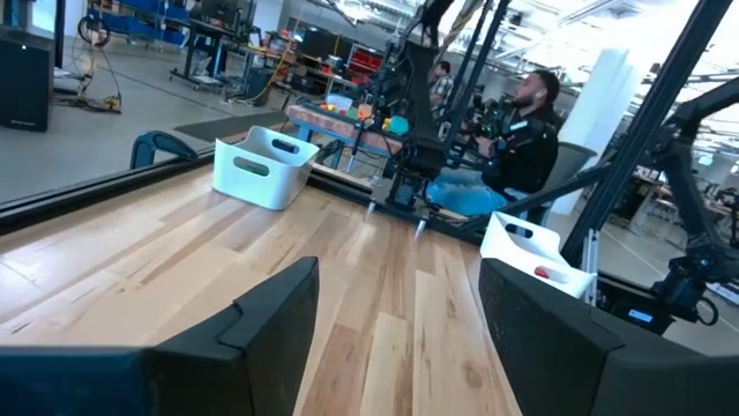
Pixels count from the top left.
depth from camera for the spot at pixel [549, 324]
I need it in cm. Just the number.
Answer: 7.3
Give me the range from the camera to the spot at pixel [378, 353]. I need it in cm. Just the number.
Answer: 37.2
Is the distance from the camera to the spot at pixel [521, 231] greater than the distance to the spot at pixel [634, 62]? Reply YES or NO.
Answer: NO.
